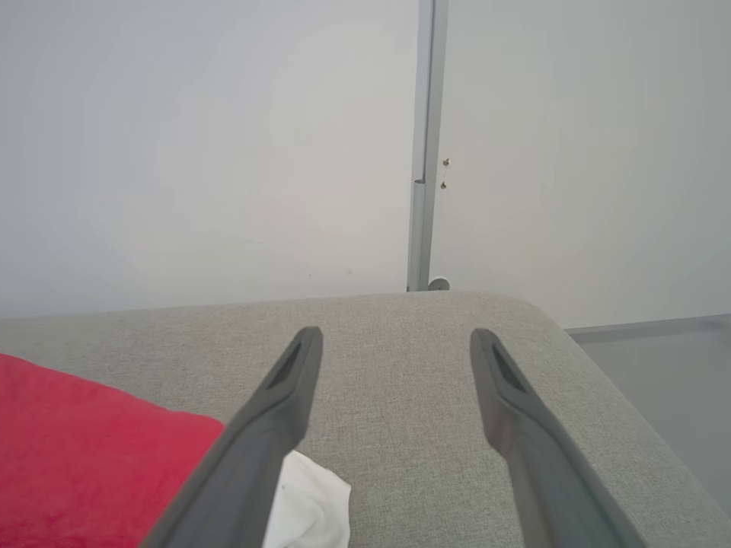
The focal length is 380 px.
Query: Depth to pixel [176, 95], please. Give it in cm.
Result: 47.1
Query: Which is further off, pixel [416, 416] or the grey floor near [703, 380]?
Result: grey floor near [703, 380]
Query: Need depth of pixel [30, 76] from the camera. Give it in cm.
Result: 43.7
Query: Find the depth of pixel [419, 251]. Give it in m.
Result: 0.680
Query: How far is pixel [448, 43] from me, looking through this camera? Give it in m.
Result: 0.543
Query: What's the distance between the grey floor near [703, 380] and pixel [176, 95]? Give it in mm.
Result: 1136
